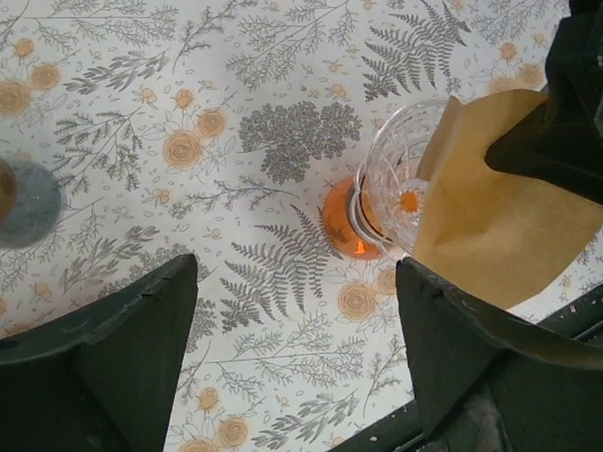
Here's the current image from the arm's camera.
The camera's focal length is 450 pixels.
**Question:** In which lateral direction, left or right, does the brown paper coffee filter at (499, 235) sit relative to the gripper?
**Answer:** right

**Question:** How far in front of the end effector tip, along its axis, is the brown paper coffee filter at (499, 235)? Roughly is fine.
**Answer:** 5 cm

